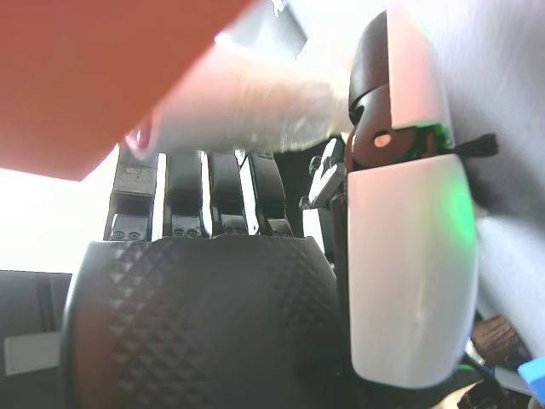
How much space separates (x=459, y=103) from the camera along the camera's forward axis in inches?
4.99

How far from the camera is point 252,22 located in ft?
1.399

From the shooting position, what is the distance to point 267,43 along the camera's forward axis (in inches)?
17.43

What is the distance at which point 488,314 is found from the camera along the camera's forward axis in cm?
40.6
